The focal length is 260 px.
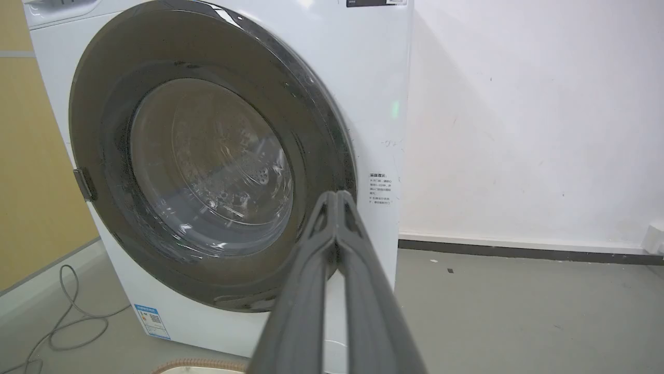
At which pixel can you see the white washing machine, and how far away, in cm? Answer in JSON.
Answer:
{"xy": [374, 82], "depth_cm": 30.5}

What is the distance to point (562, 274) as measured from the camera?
0.812 meters

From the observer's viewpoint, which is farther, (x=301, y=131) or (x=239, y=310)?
(x=239, y=310)

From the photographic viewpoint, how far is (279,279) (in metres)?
0.422

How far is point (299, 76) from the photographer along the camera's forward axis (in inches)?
11.04

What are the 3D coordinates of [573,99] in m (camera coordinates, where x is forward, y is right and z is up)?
(0.689, 0.688, 0.246)

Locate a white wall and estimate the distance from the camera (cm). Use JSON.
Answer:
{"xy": [519, 129], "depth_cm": 74.6}

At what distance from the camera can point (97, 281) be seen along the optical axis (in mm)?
884

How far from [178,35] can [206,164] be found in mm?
221

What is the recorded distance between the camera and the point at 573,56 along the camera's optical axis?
2.137 ft

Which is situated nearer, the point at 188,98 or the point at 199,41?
the point at 199,41

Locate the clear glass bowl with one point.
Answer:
(207, 166)

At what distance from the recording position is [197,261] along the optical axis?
467 mm

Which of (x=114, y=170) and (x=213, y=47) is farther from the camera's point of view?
(x=114, y=170)

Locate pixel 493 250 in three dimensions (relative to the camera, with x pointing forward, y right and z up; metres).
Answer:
(0.895, 0.579, -0.226)

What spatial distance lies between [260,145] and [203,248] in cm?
23.6

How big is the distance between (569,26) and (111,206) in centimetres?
113.4

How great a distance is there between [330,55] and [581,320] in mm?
919

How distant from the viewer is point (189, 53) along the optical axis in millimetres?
303

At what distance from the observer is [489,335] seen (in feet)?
2.091
